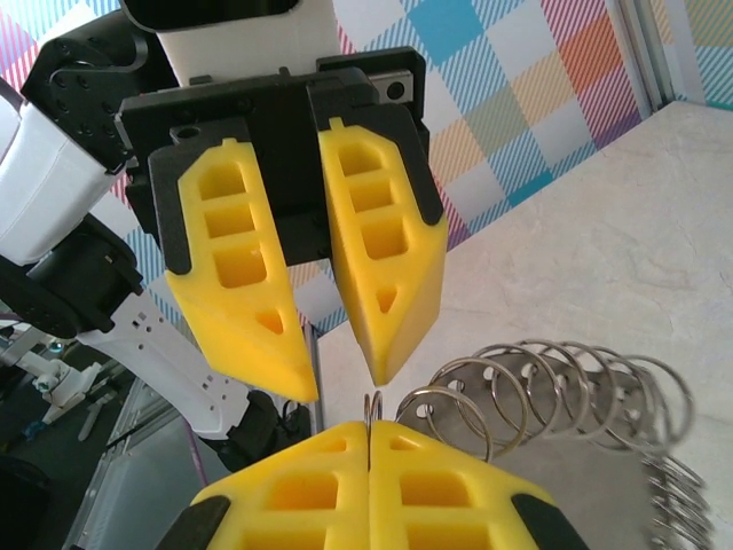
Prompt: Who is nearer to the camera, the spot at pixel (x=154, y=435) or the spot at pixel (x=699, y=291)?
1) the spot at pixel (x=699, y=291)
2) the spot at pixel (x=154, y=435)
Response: 1) the spot at pixel (x=699, y=291)

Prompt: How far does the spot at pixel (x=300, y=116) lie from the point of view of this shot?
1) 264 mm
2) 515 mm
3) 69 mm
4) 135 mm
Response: 4) 135 mm

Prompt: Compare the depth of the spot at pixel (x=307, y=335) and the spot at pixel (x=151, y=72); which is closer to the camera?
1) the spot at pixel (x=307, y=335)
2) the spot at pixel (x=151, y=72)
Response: 2) the spot at pixel (x=151, y=72)

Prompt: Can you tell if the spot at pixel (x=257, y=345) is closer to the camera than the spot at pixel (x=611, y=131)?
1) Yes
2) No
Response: 1) Yes

